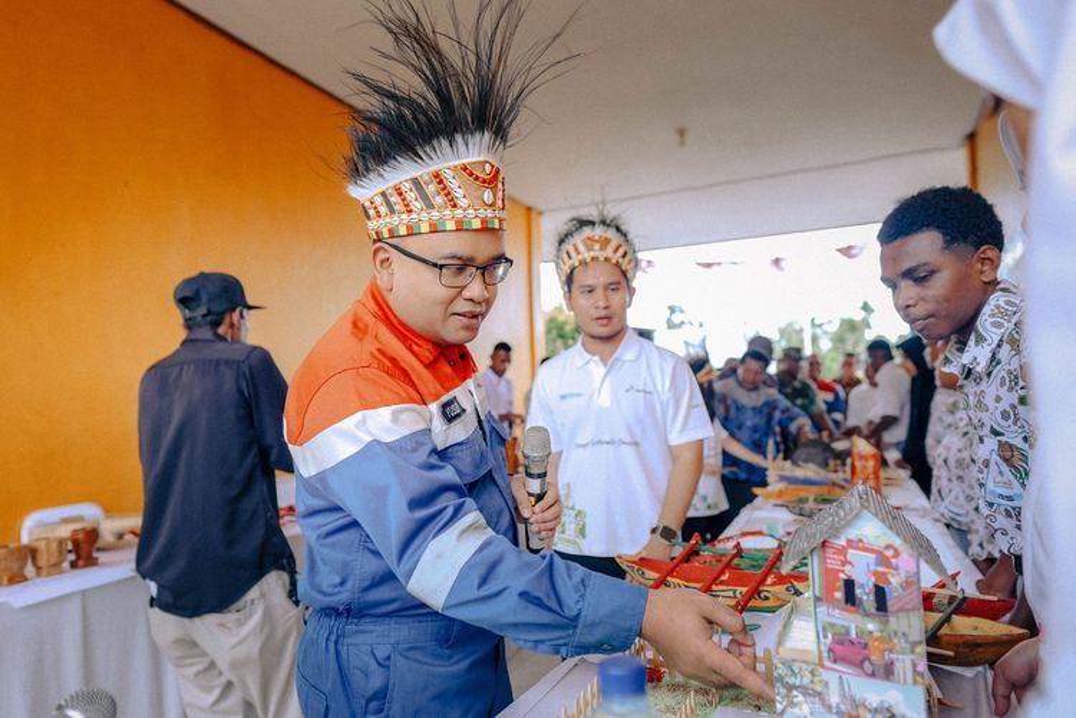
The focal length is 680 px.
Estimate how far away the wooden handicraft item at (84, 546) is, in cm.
288.7
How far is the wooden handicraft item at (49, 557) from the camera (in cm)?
275.2
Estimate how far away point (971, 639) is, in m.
1.307
